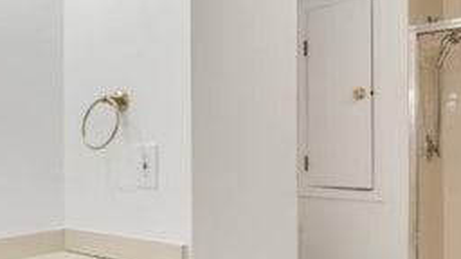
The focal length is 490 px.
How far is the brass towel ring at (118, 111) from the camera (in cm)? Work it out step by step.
Edges: (115, 91), (91, 151)
Real size: about 20.0 cm
Size in the image = sqrt((115 - 91)^2 + (151 - 91)^2) = 65 px
Distance = focal length * real size / size in the image = 490 * 20.0 / 65 = 150.8 cm
